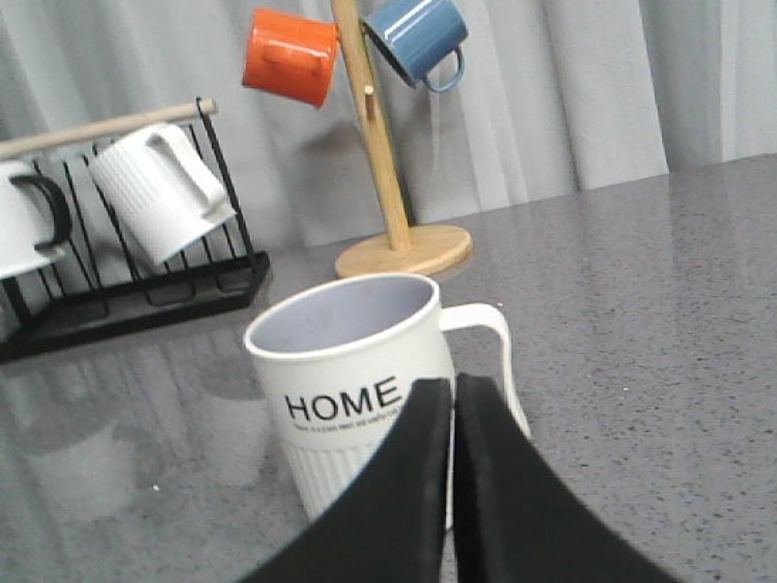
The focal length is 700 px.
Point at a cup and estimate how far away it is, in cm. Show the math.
Location: (418, 26)
Edge pixels: (391, 64), (459, 13)
Size in pixels = √((459 - 391)² + (64 - 13)²) = 85 px
Physical size ≈ 7.1 cm
Distance from the camera = focal length · physical size / size in pixels = 700 · 7.1 / 85 = 58.5 cm
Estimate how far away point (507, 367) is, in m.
0.291
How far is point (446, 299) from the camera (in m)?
0.548
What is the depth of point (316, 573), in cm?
6.2
